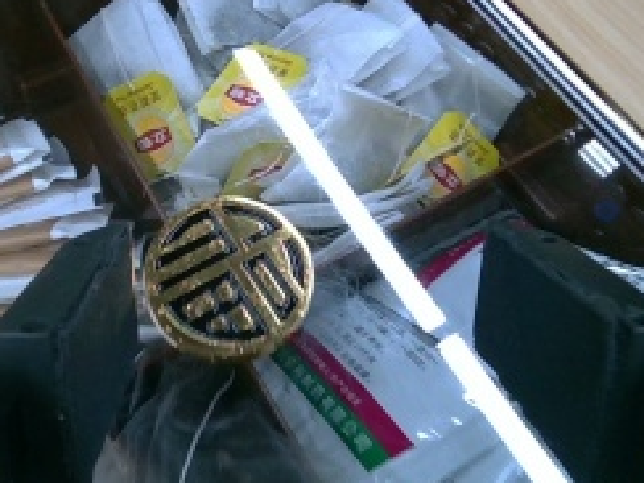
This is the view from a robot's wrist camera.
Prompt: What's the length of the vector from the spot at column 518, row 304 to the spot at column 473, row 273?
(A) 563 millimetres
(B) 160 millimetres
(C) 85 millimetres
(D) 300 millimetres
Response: (C)

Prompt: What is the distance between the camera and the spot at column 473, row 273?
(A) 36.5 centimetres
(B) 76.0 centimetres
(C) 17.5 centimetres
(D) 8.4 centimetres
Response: (C)

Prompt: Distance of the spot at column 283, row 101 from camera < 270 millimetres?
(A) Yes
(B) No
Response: (A)

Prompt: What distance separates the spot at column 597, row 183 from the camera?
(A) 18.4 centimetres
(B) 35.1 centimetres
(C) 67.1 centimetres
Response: (A)

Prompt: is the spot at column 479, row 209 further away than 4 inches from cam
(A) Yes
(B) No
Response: (A)

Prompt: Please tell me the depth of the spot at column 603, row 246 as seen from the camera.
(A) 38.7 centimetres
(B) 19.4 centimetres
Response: (B)

